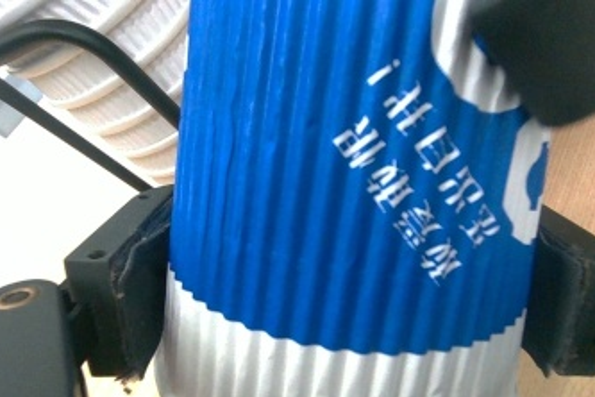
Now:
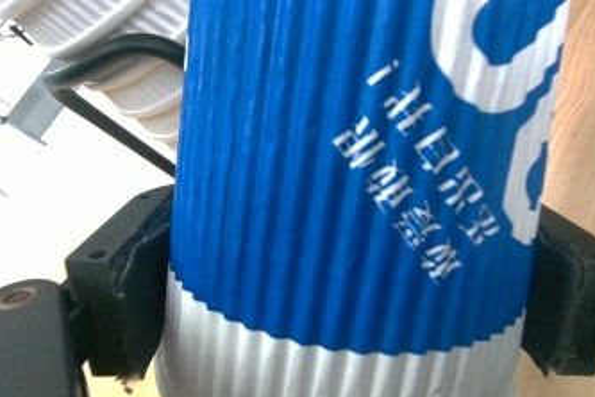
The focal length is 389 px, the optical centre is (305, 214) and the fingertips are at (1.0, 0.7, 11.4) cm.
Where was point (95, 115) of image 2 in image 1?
[25, 104]
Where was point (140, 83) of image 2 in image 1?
[62, 71]
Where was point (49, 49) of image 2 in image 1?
out of view
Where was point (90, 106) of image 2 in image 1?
[19, 94]
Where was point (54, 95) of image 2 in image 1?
out of view
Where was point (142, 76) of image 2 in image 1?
[64, 64]
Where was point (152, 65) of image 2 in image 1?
[74, 53]
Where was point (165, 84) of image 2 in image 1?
[89, 74]
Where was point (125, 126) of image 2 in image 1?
[60, 117]
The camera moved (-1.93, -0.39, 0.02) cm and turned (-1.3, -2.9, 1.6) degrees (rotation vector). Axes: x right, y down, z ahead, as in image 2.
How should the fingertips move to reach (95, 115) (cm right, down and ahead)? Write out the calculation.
In image 1: (25, 104)
Lens distortion: small
Without the rotation = (25, 104) rotated by (1.3, 2.9, -1.6) degrees = (49, 106)
Shift in x = 49 − 95 = -46 px
Pixels from centre = 49 − 305 = -256 px
Depth = (focal length × move right − pixels from centre × move ahead) / shift = (389 × (-1.93) − (-256) × 0.02) / (-46) = (-750.77 − (-5.12)) / (-46) = -745.65 / (-46) = 16.2 cm
Right of the camera = (x − centre x) × depth / focal length = (95 − 305) × 16.2 / 389 = -8.7 cm
Down from the camera = (y − centre y) × depth / focal length = (115 − 214) × 16.2 / 389 = -4.1 cm
Offset = (right, down, depth) − fingertips = (-8.7, -4.1, 16.2) − (1.0, 0.7, 11.4) = (-9.7, -4.8, 4.8) cm
Between the fingers? no
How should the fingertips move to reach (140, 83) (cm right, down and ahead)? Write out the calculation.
In image 1: (62, 71)
Lens distortion: small
Without the rotation = (62, 71) rotated by (1.3, 2.9, -1.6) degrees = (83, 72)
Shift in x = 83 − 140 = -57 px
Pixels from centre = 83 − 305 = -222 px
Depth = (focal length × move right − pixels from centre × move ahead) / shift = (389 × (-1.93) − (-222) × 0.02) / (-57) = (-750.77 − (-4.44)) / (-57) = -746.33 / (-57) = 13.1 cm
Right of the camera = (x − centre x) × depth / focal length = (140 − 305) × 13.1 / 389 = -5.6 cm
Down from the camera = (y − centre y) × depth / focal length = (83 − 214) × 13.1 / 389 = -4.4 cm
Offset = (right, down, depth) − fingertips = (-5.6, -4.4, 13.1) − (1.0, 0.7, 11.4) = (-6.6, -5.1, 1.7) cm
Between the fingers? no
